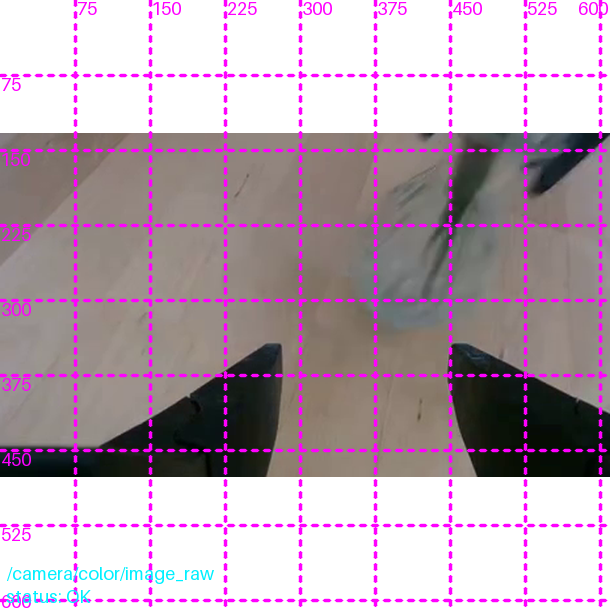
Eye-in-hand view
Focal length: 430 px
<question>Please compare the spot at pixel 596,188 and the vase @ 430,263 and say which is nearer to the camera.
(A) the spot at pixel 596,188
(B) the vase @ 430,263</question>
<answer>B</answer>
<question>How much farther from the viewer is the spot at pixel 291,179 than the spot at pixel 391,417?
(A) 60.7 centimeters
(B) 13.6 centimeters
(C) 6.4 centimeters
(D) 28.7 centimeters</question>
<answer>C</answer>
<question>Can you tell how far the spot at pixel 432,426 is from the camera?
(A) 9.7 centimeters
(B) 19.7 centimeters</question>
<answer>B</answer>
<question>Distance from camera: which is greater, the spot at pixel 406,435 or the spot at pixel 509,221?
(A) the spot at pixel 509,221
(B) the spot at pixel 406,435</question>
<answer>A</answer>
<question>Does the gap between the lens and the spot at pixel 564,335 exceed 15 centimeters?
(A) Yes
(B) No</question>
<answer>A</answer>
